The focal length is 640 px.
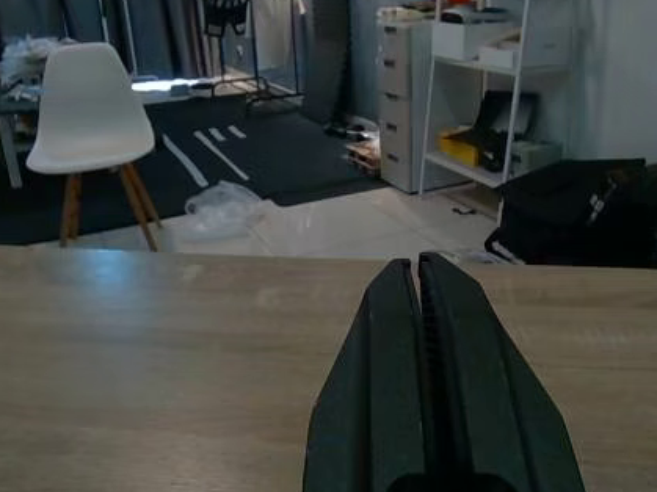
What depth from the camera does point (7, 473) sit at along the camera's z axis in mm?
329

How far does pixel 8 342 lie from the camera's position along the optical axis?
1.430 feet

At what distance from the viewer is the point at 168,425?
355mm

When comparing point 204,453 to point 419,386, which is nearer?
point 419,386

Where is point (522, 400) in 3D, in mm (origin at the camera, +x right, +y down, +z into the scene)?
(23, 18, 77)

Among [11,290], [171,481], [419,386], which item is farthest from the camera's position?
[11,290]

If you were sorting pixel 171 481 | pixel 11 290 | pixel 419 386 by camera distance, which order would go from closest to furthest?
pixel 419 386 → pixel 171 481 → pixel 11 290

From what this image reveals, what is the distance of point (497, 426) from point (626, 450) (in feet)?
0.97

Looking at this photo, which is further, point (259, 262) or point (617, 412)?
point (259, 262)

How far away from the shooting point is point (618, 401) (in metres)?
0.36

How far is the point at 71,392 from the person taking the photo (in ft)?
1.27

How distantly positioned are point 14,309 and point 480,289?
0.46m

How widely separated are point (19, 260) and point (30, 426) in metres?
0.23

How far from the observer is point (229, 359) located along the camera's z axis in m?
0.41

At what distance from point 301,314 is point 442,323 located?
0.37m

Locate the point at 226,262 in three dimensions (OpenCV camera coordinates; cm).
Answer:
(-8.1, 1.2, 52.4)

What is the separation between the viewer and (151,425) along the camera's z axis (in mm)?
356

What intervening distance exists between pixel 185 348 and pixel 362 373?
1.169 feet

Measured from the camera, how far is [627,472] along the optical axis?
1.026 feet

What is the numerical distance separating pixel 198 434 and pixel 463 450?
0.983ft

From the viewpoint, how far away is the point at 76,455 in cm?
33.9

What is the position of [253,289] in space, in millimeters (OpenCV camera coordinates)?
(-55, 31, 483)
